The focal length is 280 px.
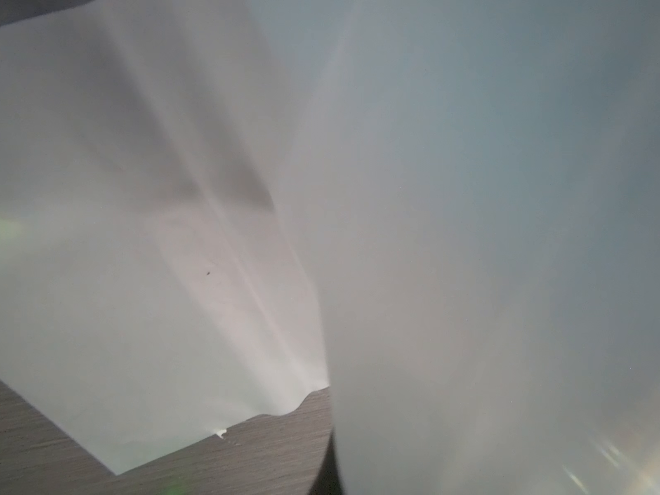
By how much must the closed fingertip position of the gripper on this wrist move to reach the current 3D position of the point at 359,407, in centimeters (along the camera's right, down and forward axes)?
(1.6, 7.9, 14.0)

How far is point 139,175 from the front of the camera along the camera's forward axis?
0.167 metres

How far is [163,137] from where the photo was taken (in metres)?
0.162

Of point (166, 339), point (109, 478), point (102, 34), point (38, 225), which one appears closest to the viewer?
point (102, 34)

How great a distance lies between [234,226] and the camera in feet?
0.590

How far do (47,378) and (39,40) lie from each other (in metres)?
0.186

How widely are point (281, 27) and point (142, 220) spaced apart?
0.130 metres

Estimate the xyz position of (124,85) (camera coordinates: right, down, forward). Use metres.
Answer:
(-0.106, -0.080, 0.154)

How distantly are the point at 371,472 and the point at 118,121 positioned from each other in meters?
0.290

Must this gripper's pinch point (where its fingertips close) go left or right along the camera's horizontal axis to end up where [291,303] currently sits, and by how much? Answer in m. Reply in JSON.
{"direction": "left", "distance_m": 0.036}

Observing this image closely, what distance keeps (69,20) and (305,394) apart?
0.838ft

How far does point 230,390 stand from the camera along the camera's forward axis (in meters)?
0.221

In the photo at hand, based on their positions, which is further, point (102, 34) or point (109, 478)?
point (109, 478)

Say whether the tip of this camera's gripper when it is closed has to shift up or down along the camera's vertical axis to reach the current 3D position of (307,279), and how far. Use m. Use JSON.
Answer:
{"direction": "up", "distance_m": 0.027}

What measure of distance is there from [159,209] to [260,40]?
106 millimetres

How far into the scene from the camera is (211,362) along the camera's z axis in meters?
0.211

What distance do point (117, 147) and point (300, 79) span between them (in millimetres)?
106

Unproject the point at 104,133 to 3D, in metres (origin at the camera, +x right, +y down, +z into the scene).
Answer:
(-0.120, -0.058, 0.160)

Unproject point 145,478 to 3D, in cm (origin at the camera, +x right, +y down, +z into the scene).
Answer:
(-14.1, 16.7, 23.8)

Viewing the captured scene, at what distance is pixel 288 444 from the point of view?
0.813 feet

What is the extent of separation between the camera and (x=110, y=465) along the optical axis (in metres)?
0.230

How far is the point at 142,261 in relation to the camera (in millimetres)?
182

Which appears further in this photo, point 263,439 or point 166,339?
point 263,439

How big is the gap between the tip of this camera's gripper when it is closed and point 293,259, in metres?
0.108

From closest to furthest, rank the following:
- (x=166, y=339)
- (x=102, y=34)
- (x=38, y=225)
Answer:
(x=102, y=34), (x=38, y=225), (x=166, y=339)

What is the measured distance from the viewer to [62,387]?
20.6cm

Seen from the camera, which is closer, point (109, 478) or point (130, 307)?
point (130, 307)
